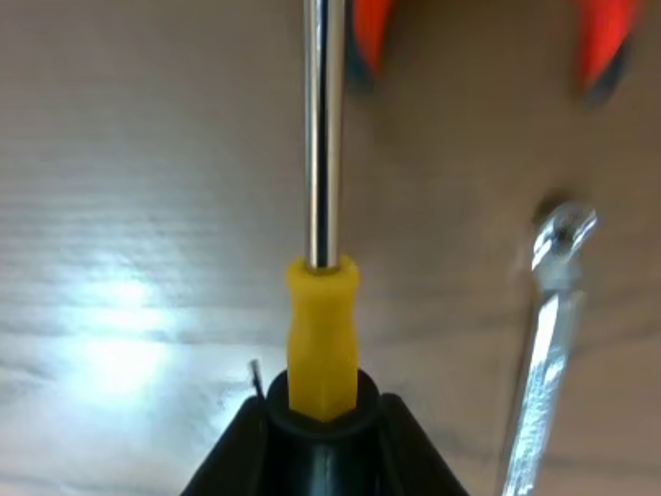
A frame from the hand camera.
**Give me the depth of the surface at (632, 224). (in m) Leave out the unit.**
0.178

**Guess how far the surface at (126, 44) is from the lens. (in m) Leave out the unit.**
0.150

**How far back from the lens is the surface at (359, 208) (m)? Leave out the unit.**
0.170

